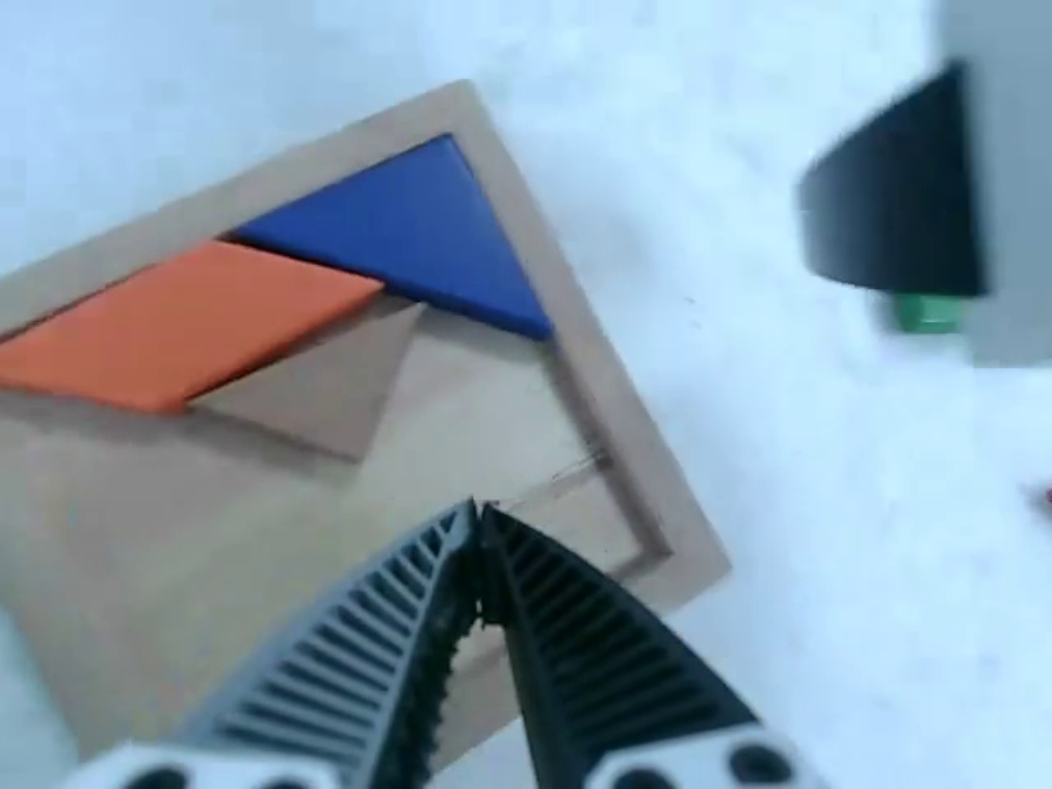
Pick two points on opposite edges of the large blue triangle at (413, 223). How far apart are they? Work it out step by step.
True size ≈ 3.5 cm
Edge pixels: (391, 291), (443, 135)
Apparent size = √((443 − 391)² + (291 − 135)²) = 164 px
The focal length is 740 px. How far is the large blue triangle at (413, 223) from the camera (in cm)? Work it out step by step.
Distance = focal length × true size ÷ apparent size = 740 × 3.5 ÷ 164 = 15.8 cm
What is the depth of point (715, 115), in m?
0.179
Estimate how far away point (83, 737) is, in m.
0.135
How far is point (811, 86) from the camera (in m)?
0.185
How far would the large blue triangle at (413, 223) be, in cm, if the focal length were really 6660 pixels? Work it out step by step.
Distance = focal length × true size ÷ apparent size = 6660 × 3.5 ÷ 164 = 142.1 cm
